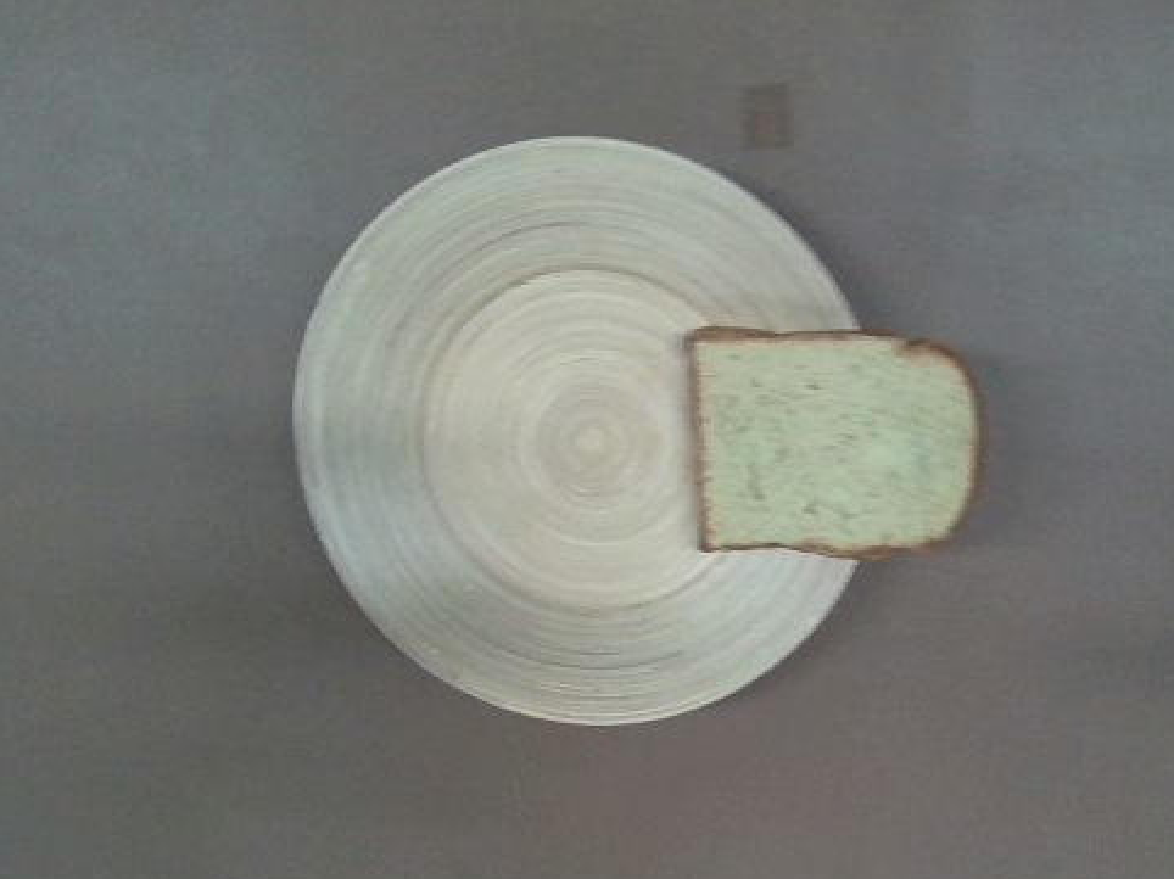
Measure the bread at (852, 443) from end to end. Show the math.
Real span ~ 13.9 cm
Edges: (698, 441), (978, 446)
Span in the image = sqrt((978 - 698)**2 + (446 - 441)**2) = 280 px
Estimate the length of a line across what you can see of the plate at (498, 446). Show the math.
Real span ~ 30.4 cm
Edges: (568, 719), (580, 139)
Span in the image = sqrt((580 - 568)**2 + (719 - 139)**2) = 580 px
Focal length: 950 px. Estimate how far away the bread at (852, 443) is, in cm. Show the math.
Distance = focal length * real span / span in the image = 950 * 13.9 / 280 = 47.2 cm
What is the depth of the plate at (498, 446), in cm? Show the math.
Distance = focal length * real span / span in the image = 950 * 30.4 / 580 = 49.8 cm
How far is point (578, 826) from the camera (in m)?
0.594
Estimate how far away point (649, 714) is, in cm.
53.6
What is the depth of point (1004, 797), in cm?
57.2
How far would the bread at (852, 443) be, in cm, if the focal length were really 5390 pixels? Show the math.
Distance = focal length * real span / span in the image = 5390 * 13.9 / 280 = 267.6 cm
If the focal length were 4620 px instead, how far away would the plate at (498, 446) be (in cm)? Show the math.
Distance = focal length * real span / span in the image = 4620 * 30.4 / 580 = 242.2 cm
